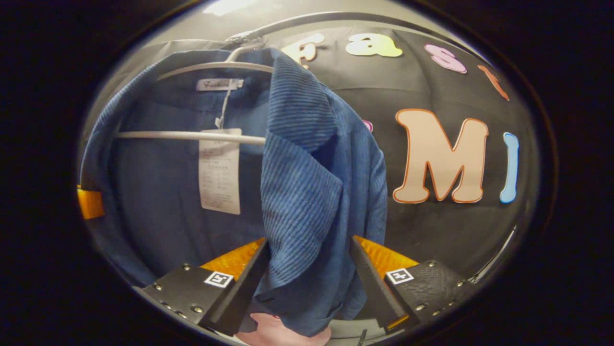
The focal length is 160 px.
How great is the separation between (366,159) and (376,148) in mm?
27

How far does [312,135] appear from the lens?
0.119 meters

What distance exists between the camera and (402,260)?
0.078m

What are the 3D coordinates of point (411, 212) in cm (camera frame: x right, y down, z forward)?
(29.4, 11.6, 35.7)

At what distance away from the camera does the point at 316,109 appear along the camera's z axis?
118 millimetres

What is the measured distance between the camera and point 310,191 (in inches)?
4.45

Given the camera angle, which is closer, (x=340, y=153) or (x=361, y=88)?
(x=340, y=153)

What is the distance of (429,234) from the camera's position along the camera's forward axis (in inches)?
12.68

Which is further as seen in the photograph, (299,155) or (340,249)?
(340,249)

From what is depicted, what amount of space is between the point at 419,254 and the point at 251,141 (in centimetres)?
54.5

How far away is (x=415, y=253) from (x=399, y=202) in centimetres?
20.9

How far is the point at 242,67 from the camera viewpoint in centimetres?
10.6

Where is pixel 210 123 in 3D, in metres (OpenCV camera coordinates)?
(-0.092, -0.057, 0.115)

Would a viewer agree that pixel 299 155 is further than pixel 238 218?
No

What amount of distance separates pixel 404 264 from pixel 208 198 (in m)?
0.176

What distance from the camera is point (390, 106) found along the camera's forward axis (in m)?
0.356

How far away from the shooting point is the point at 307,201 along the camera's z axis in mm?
111

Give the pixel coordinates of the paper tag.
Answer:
(220, 170)
